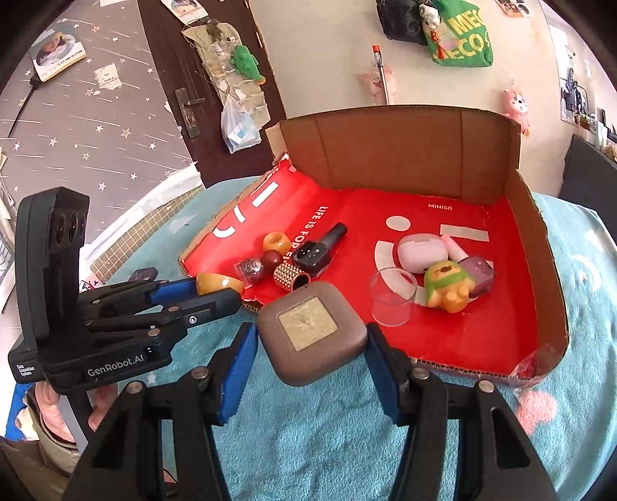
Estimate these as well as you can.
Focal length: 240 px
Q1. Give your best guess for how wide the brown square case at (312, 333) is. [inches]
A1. About 1.9 inches across.

